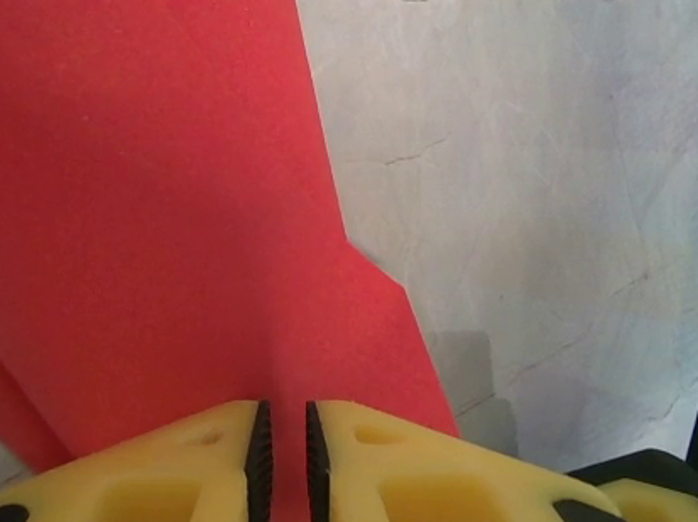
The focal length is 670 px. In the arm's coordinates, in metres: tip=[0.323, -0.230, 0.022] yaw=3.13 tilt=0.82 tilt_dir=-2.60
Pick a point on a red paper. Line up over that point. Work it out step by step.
Red paper: pixel (100, 164)
Spot straight below the gripper: (264, 423)
Gap right in the picture: about -0.024 m
Gap up in the picture: about 0.038 m
Picture right, in the arm's axes = (cos(yaw), sin(yaw)) = (cos(3.13), sin(3.13)) = (-1.000, 0.012)
Picture up, in the arm's axes = (-sin(yaw), cos(yaw)) = (-0.012, -1.000)
Move = gap right * picture right + gap up * picture up = -0.024 * (-1.000, 0.012) + 0.038 * (-0.012, -1.000) = (0.024, -0.038) m
Target = tip + move = (0.323, -0.230) + (0.024, -0.038) = (0.347, -0.268) m
Length of the move = sqrt(0.024^2 + (-0.038)^2) = 0.045 m
Already lined up (within 0.02 m)? 0.045 >= 0.02, so no
